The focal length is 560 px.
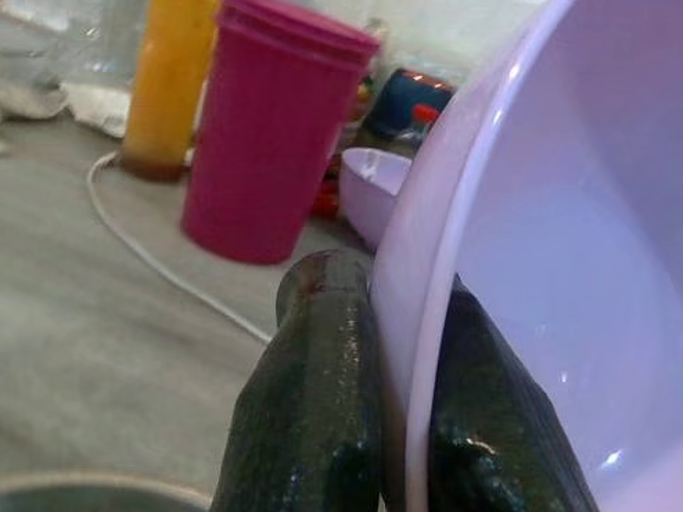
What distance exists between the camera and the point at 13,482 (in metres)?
0.153

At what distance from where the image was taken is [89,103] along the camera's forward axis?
0.554 metres

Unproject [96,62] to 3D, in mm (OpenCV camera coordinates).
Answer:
(-307, -242, 675)

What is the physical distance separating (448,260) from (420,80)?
1.795 feet

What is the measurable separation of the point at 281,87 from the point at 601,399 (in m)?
0.261

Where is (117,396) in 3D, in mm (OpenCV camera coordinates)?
(-97, 61, 238)

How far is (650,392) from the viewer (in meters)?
0.145

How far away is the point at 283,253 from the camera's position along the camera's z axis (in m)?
0.404

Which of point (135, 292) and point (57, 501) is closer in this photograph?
point (57, 501)

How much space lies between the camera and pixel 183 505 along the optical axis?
164mm

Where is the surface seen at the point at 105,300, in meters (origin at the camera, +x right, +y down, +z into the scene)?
(-0.127, 0.024, 0.295)

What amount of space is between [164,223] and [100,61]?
1.288 ft

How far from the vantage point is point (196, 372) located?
27.0 centimetres

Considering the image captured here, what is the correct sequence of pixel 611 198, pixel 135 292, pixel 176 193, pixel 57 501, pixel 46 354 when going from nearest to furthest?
pixel 611 198 → pixel 57 501 → pixel 46 354 → pixel 135 292 → pixel 176 193

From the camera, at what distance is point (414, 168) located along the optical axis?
0.079 m

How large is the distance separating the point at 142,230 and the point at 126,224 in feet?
0.036

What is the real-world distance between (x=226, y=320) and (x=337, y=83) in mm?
159

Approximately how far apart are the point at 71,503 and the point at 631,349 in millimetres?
157

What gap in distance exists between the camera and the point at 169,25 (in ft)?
1.345

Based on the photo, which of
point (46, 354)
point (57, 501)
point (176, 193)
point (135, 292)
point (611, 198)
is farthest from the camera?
point (176, 193)

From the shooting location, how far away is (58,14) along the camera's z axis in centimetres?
66.3

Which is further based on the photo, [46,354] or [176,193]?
[176,193]

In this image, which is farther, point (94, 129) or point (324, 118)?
point (94, 129)
